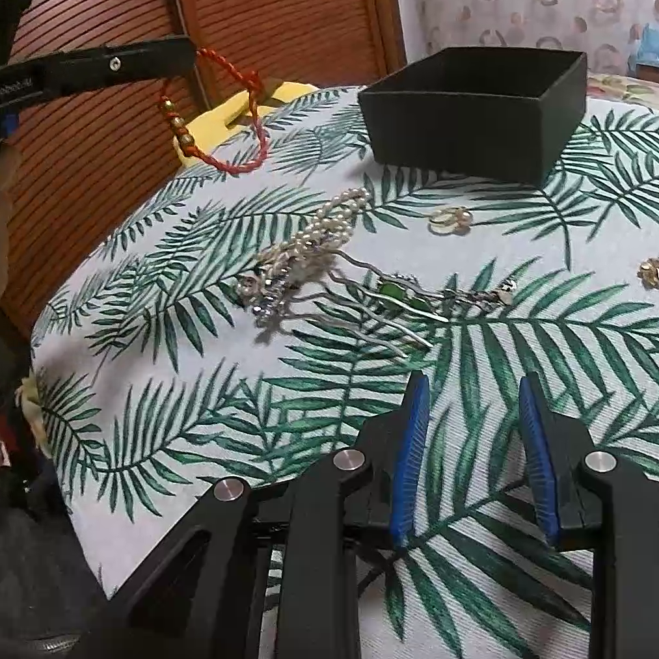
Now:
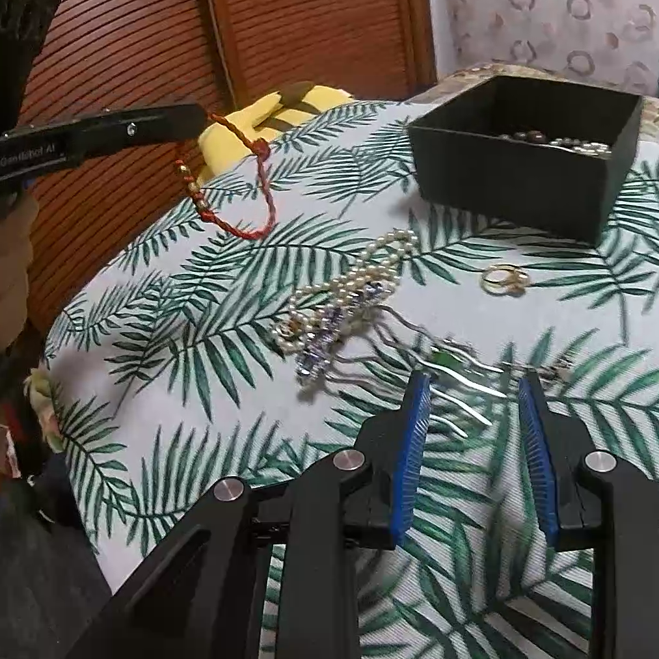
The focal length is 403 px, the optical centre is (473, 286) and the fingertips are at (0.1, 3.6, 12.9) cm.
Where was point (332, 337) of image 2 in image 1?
[287, 281]
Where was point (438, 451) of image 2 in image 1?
[382, 375]
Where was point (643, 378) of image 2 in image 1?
[587, 298]
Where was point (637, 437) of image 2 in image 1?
[583, 352]
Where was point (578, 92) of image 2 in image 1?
[525, 55]
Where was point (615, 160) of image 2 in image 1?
[551, 103]
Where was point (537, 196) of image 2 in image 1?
[480, 144]
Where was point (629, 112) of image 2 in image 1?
[569, 65]
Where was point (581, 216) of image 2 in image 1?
[525, 160]
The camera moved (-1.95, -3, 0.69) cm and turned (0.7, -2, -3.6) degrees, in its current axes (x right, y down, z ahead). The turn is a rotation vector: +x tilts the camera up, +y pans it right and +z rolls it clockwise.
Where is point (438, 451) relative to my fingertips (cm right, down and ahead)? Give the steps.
Same point in image 1: (382, 375)
Lens distortion: too large to triangulate
Depth ≈ 14.9 cm
Right of the camera ≈ -1.4 cm
Down from the camera ≈ 6.5 cm
Offset = (right, down, depth) - fingertips = (-1.4, 6.5, 14.9) - (0.1, 3.6, 12.9) = (-1.5, 2.9, 2.0) cm
Would the fingertips close on that exact spot? no
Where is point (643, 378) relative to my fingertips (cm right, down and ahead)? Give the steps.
Same point in image 1: (587, 298)
Lens distortion: too large to triangulate
Depth ≈ 16.3 cm
Right of the camera ≈ 7.5 cm
Down from the camera ≈ 4.1 cm
Offset = (right, down, depth) - fingertips = (7.5, 4.1, 16.3) - (0.1, 3.6, 12.9) = (7.4, 0.5, 3.4) cm
Would the fingertips close on that exact spot? no
